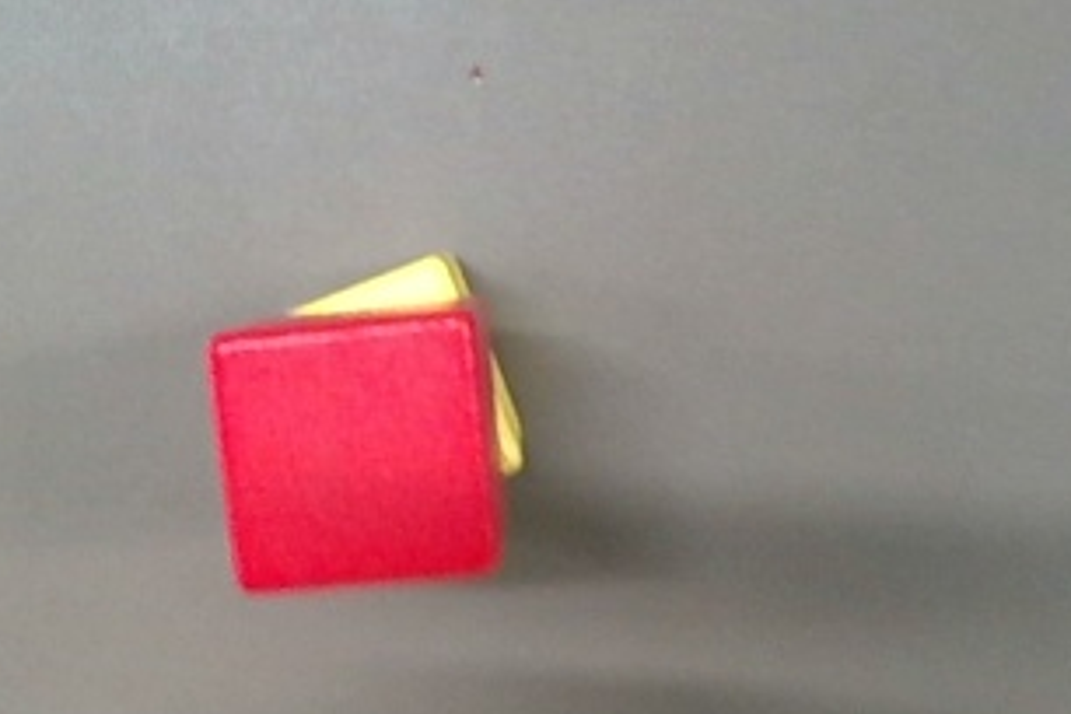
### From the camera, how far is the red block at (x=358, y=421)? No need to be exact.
Around 24cm.

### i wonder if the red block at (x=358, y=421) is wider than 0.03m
Yes.

